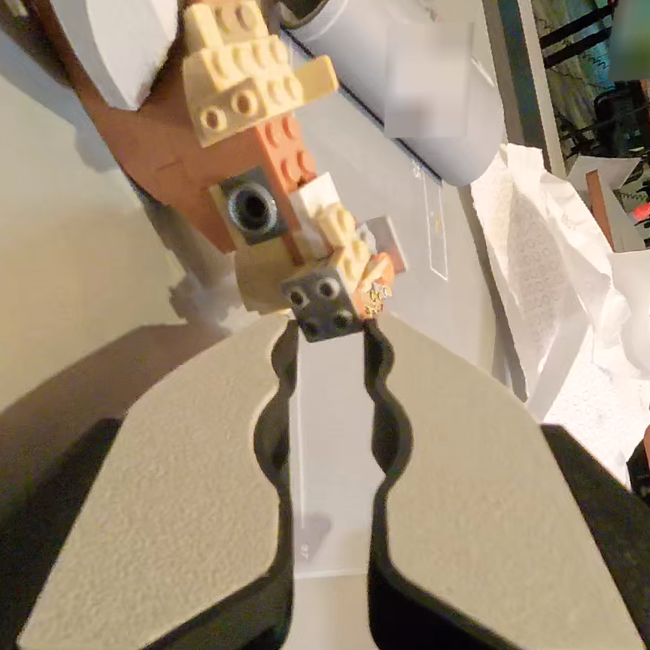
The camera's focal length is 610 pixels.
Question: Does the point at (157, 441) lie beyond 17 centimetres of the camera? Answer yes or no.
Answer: No

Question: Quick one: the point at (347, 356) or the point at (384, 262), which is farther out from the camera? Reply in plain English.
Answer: The point at (347, 356) is the farther one.

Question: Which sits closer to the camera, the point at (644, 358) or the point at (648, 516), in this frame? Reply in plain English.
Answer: Should be the point at (648, 516).

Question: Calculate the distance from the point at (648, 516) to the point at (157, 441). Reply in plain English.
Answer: roughly 6.9 centimetres

